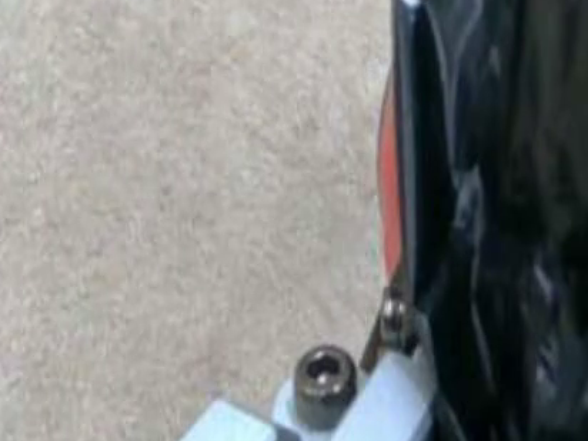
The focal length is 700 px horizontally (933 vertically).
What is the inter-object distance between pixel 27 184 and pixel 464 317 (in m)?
0.370

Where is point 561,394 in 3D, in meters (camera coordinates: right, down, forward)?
(0.036, 0.018, 0.090)

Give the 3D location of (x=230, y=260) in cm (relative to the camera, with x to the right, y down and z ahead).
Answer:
(-3.5, 1.7, 43.7)

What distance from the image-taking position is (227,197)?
17.53 inches

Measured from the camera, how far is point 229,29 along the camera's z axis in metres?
0.472

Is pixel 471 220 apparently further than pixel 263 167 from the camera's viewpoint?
No

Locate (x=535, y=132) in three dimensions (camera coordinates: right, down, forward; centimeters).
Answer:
(3.2, -0.9, 8.9)

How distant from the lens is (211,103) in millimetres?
458

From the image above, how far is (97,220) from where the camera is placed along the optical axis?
16.91 inches

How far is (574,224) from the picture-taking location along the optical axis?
0.086 m

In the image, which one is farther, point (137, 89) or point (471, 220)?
point (137, 89)

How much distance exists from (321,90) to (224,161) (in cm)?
7.6

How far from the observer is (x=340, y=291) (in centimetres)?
44.4

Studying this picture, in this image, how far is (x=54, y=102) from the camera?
44.1cm

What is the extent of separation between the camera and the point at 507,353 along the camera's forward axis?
0.096 m

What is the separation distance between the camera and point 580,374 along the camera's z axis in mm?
88

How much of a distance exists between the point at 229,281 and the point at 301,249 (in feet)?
0.154

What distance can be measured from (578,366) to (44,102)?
40.2 cm

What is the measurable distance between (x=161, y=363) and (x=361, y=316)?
0.390 ft

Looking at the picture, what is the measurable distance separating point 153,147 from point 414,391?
1.174 feet

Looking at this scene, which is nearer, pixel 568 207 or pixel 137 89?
pixel 568 207
